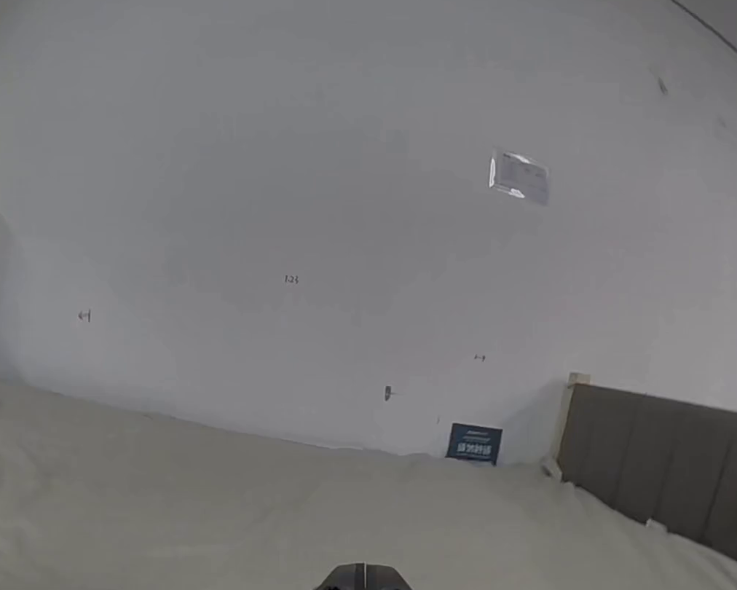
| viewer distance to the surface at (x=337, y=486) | 746 mm |
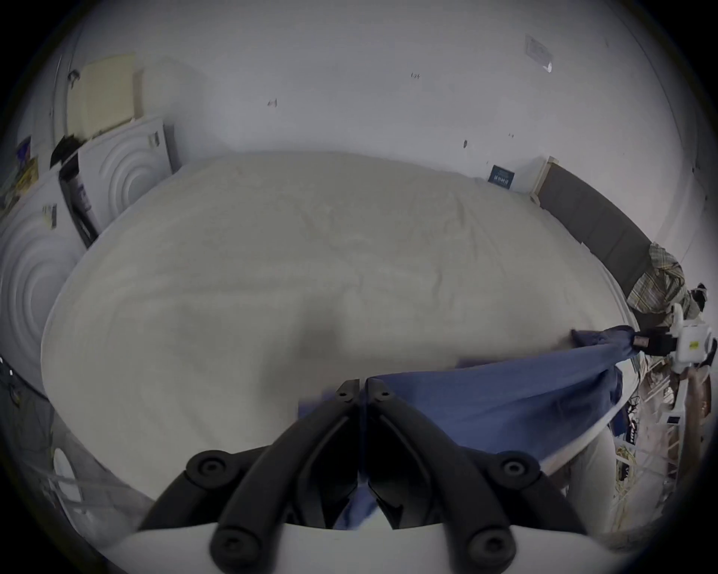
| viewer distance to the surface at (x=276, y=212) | 415 mm |
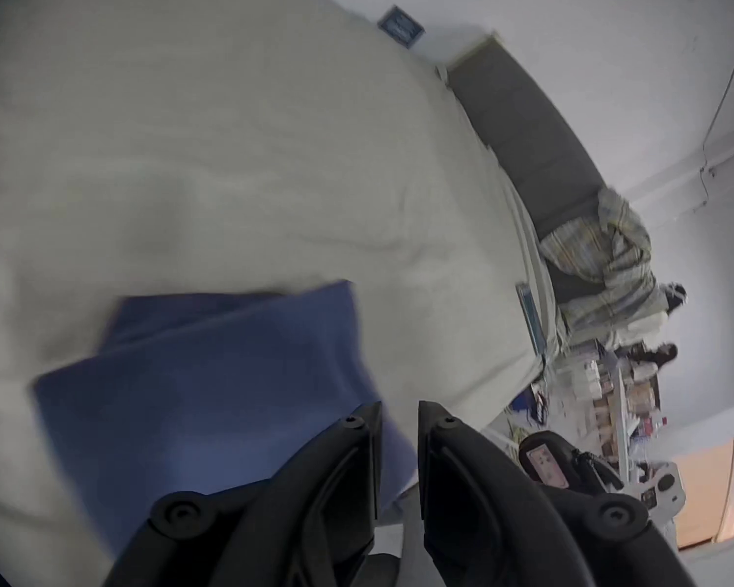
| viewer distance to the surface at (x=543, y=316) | 597 mm |
